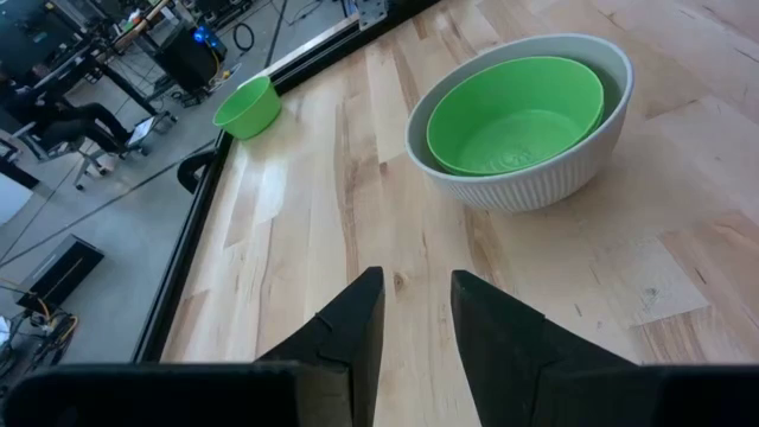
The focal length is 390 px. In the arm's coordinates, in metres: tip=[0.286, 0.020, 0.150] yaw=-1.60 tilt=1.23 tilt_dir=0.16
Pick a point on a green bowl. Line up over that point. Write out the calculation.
Green bowl: at (517, 113)
Spot straight below the gripper: below the image
Gap right in the image ≈ 0.061 m
Gap up in the image ≈ 0.225 m
Image right, in the arm's axes = (cos(yaw), sin(yaw)) = (cos(-1.60), sin(-1.60)) = (-0.029, -1.000)
Image up, in the arm's axes = (-sin(yaw), cos(yaw)) = (1.000, -0.029)
Move = gap right * image right + gap up * image up = 0.061 * (-0.029, -1.000) + 0.225 * (1.000, -0.029) = (0.223, -0.068) m
Target = tip + move = (0.286, 0.020) + (0.223, -0.068) = (0.509, -0.048) m
Length of the move = sqrt(0.223^2 + (-0.068)^2) = 0.233 m
Lined up before moving (within 0.02 m)? 0.233 >= 0.02, so no
